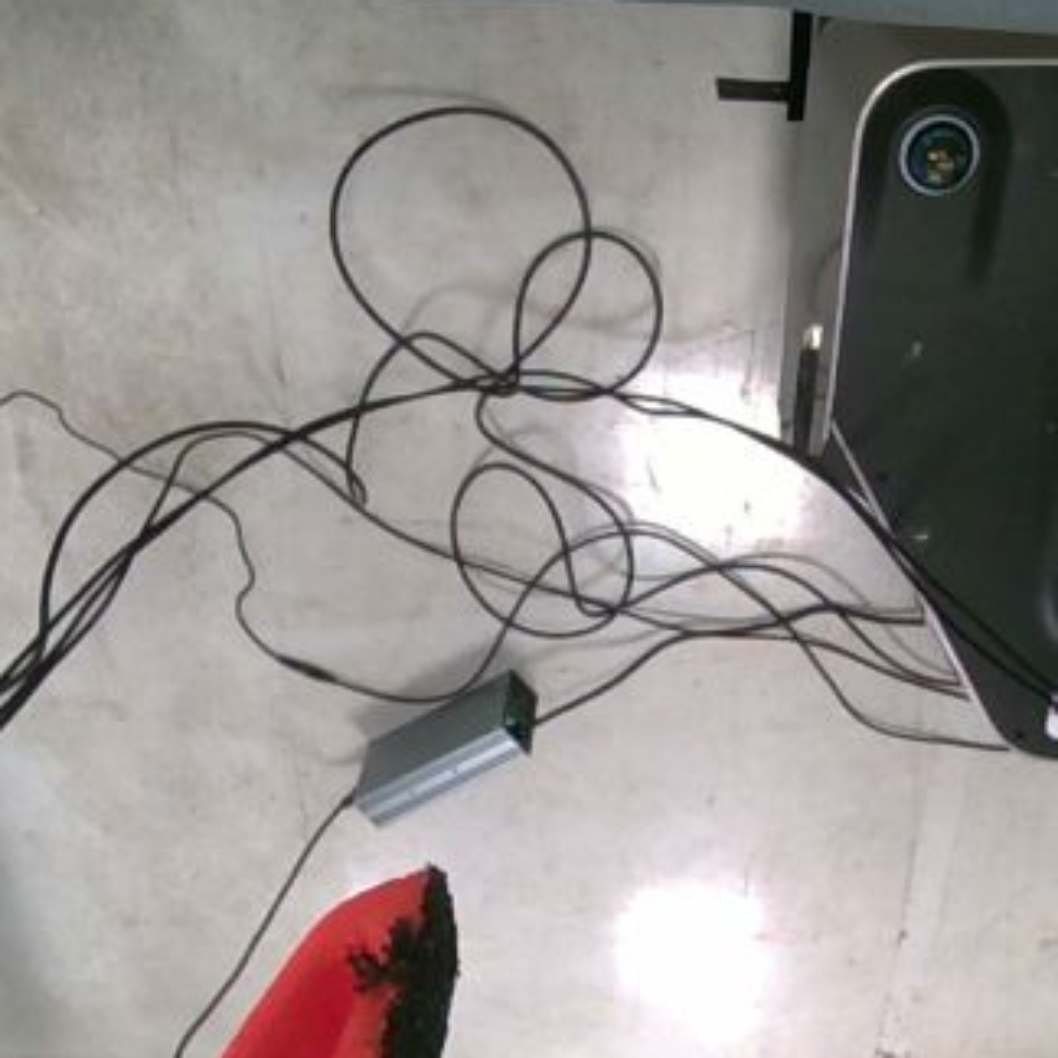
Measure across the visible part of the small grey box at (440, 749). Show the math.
Actual size ~ 22.0 cm
Endpoints: (352, 795), (533, 702)
Apparent size = sqrt((533 - 352)**2 + (795 - 702)**2) = 203 px
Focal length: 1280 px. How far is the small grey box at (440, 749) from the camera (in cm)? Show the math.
Distance from the camera = focal length * actual size / apparent size = 1280 * 22.0 / 203 = 138.7 cm
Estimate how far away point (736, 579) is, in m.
1.32
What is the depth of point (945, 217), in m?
0.82
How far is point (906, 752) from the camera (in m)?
1.46
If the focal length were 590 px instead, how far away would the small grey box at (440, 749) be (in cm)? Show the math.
Distance from the camera = focal length * actual size / apparent size = 590 * 22.0 / 203 = 63.9 cm
